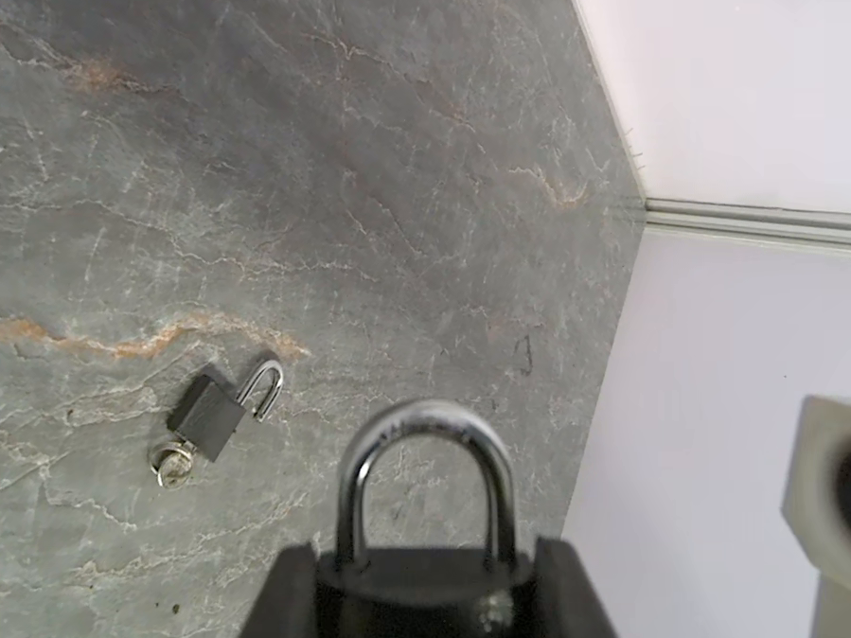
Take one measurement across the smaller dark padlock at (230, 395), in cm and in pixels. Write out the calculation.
Real span ~ 6.4 cm
Endpoints: (177, 439), (276, 358)
Apparent span = sqrt((276 - 177)**2 + (439 - 358)**2) = 128 px
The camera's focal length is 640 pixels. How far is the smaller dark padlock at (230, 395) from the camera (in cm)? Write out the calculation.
Distance from the camera = focal length * real span / apparent span = 640 * 6.4 / 128 = 32.0 cm
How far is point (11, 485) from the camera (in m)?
0.252
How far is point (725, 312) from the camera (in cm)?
81.7
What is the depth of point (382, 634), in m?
0.081
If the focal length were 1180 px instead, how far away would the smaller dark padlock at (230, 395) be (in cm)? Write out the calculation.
Distance from the camera = focal length * real span / apparent span = 1180 * 6.4 / 128 = 59.0 cm
